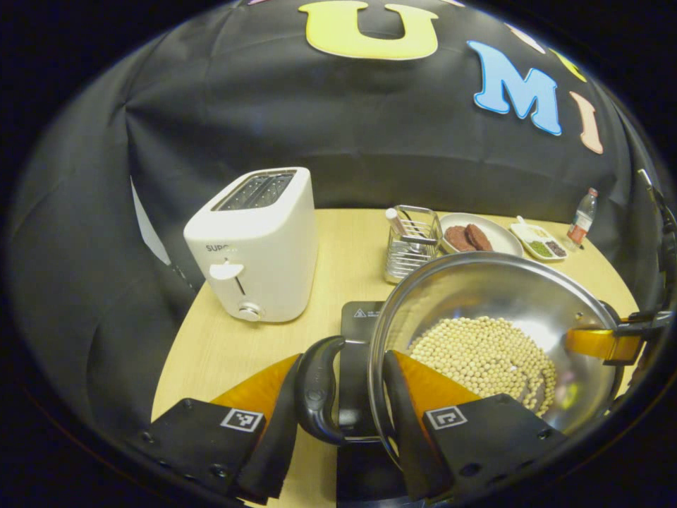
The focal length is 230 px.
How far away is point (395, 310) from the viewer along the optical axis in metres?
0.15

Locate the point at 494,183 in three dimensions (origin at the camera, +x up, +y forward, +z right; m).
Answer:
(0.233, 0.508, 0.451)

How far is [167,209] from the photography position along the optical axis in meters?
0.56

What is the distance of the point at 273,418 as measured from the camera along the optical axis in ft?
0.21

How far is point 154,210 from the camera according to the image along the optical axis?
549 millimetres

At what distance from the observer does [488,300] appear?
20.9 centimetres

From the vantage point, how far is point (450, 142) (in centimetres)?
45.5

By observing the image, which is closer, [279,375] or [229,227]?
[279,375]

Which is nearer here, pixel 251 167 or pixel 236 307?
pixel 236 307

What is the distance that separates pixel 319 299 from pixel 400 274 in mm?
144

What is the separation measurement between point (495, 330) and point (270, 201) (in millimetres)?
317

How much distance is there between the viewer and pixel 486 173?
0.49 m

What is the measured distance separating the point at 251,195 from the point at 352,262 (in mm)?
233

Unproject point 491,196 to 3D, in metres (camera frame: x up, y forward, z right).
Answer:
(0.195, 0.535, 0.453)

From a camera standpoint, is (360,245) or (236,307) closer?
(236,307)

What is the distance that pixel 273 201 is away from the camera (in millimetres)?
265

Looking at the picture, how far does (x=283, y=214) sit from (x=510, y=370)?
11.95 inches
